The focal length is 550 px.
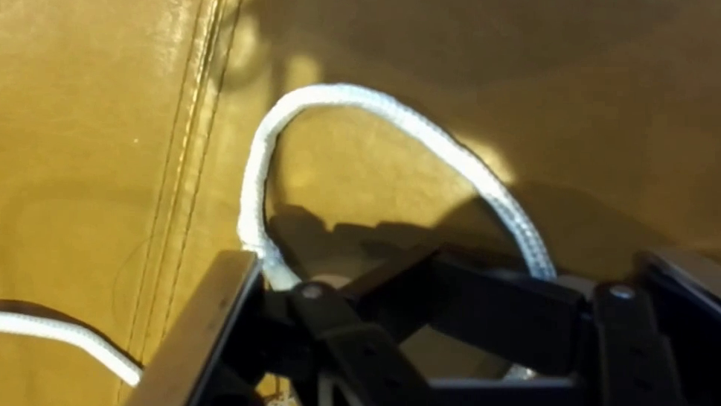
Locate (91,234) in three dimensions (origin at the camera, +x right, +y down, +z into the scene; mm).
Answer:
(-93, 11, 185)

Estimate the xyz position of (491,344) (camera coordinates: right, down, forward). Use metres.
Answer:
(0.033, 0.036, 0.142)

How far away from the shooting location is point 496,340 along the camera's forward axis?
141 mm

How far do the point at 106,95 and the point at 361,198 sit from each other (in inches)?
3.54

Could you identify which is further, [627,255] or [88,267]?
[88,267]

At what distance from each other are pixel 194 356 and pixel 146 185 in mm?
97

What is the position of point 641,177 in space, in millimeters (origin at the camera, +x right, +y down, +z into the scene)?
(76, -7, 153)

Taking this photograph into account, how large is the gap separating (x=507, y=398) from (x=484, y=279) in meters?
0.050

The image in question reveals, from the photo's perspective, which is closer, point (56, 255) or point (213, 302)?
point (213, 302)

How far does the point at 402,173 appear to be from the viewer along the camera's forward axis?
16.4 cm

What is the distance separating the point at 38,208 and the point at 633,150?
19.0 centimetres

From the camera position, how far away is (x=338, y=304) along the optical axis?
117mm

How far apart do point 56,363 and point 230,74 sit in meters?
0.127

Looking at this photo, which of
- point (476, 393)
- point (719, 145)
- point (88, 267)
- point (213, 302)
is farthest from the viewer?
point (88, 267)

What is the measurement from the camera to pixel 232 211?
175 millimetres

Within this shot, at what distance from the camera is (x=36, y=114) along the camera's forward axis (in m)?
0.179

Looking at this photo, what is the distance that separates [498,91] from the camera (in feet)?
0.509

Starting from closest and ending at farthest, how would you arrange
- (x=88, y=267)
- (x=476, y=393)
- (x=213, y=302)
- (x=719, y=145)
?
(x=476, y=393)
(x=213, y=302)
(x=719, y=145)
(x=88, y=267)

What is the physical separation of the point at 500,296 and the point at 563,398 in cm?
4.7

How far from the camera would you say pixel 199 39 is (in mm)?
166

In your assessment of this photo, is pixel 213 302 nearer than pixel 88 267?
Yes

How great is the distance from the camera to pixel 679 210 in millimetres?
153

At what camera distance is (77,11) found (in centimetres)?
17.0
